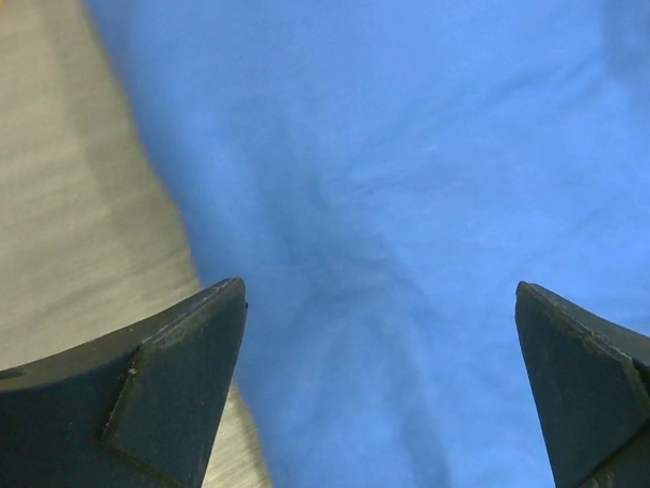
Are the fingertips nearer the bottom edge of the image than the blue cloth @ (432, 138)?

Yes.

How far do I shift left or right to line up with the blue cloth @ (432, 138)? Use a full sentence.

The arm's lateral step to align the jaws with the blue cloth is 2.7 cm to the right.

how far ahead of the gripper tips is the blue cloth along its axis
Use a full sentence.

Projected onto the approach axis, the distance from the fingertips to the blue cloth comes to 11.4 cm.

